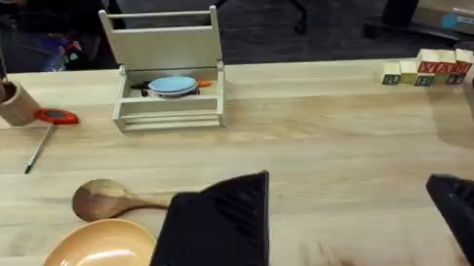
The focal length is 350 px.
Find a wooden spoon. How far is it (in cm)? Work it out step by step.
Pixel: (102, 200)
Edge pixels: (116, 182), (122, 214)
Span in pixels = sqrt((122 - 116)**2 + (214 - 182)**2) = 33 px
Actual span ~ 5.4 cm
Distance from the camera = focal length * actual span / span in pixels = 350 * 5.4 / 33 = 57.3 cm
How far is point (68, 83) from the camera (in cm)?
69.3
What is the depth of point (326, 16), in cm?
208.2
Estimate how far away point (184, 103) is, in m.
0.626
